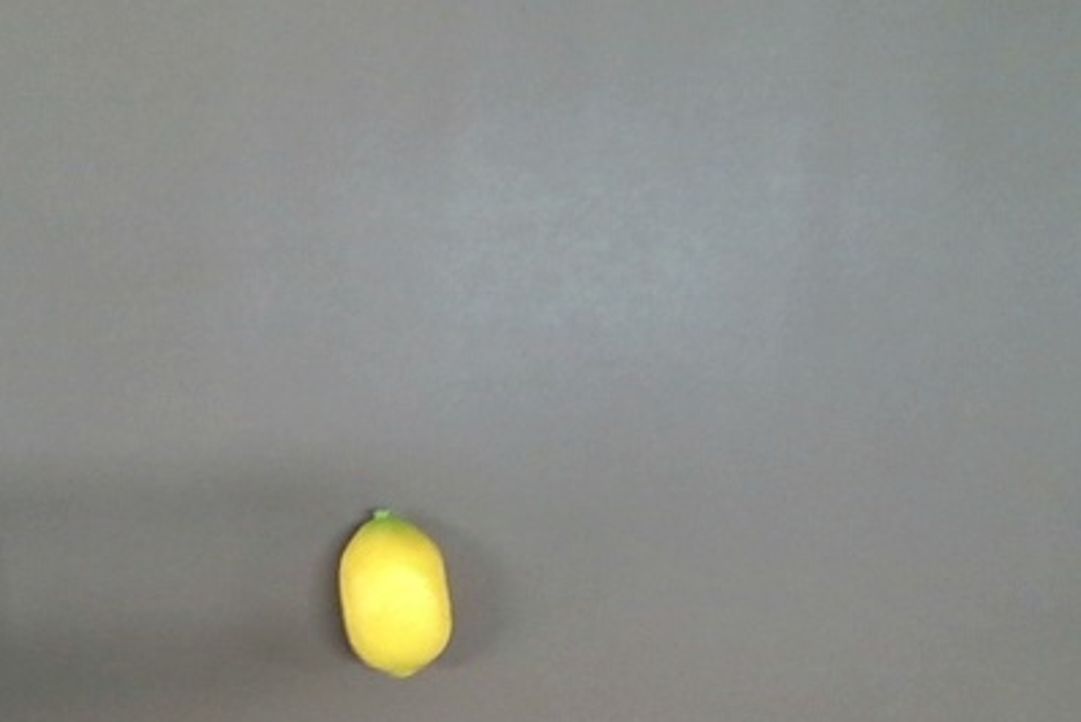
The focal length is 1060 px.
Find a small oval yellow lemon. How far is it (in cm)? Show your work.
Position in the image: (393, 565)
Endpoints: (382, 510), (405, 675)
Apparent size = sqrt((405 - 382)**2 + (675 - 510)**2) = 167 px
Actual size ~ 9.1 cm
Depth = focal length * actual size / apparent size = 1060 * 9.1 / 167 = 57.8 cm
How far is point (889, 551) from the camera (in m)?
0.619
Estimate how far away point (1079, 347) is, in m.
0.604
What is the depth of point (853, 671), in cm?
63.0
